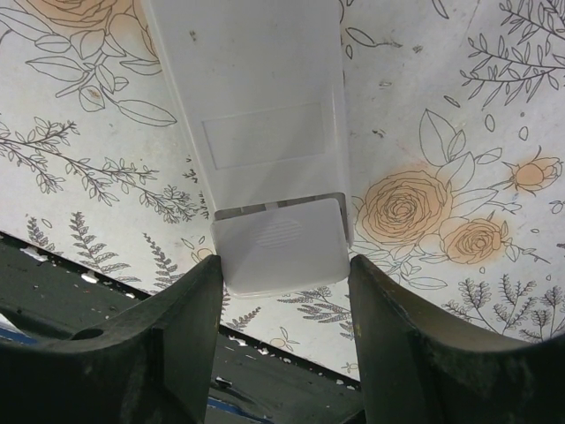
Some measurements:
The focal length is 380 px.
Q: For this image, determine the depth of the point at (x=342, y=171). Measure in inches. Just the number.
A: 5.3
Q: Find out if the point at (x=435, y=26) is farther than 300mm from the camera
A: No.
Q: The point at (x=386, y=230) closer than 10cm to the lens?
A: No.
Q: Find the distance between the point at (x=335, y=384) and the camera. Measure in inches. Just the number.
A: 9.3
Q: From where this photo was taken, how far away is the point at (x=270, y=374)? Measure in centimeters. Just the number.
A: 22.9
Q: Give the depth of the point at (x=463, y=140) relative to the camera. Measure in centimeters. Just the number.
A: 14.7
